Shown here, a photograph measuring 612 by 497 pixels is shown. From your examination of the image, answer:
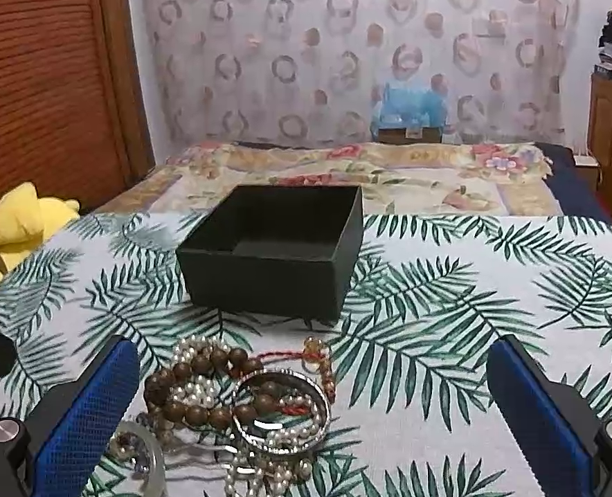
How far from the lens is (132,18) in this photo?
6.814ft

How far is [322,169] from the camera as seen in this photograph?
1.39 meters

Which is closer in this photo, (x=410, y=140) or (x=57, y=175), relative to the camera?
(x=57, y=175)

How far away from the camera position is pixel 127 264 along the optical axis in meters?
0.42

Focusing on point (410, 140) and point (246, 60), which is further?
point (246, 60)

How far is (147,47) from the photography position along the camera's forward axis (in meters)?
2.16

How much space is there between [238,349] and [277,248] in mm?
153

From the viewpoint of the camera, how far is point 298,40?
199.2 cm

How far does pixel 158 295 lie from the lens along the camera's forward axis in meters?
0.37

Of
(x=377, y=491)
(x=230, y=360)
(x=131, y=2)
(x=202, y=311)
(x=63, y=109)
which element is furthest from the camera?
(x=131, y=2)

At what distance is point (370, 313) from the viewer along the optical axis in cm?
32.4

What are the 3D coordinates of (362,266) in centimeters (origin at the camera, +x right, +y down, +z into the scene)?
(5.0, 1.6, 38.0)

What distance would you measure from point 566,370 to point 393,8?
6.688 feet

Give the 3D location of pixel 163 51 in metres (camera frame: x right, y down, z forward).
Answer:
(-0.823, -1.110, 2.151)

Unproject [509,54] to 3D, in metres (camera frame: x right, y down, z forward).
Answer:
(1.003, -0.941, 1.765)

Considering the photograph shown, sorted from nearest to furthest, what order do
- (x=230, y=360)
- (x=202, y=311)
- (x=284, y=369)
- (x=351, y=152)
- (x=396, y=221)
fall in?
(x=284, y=369) → (x=230, y=360) → (x=202, y=311) → (x=396, y=221) → (x=351, y=152)

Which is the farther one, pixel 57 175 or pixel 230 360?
pixel 57 175

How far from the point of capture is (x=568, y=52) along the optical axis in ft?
5.55

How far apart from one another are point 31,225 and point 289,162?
0.97 m

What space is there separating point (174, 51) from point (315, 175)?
4.579 ft

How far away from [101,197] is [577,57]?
2.26 metres

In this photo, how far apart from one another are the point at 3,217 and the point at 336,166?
1.03 m

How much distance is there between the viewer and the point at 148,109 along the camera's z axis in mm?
2362
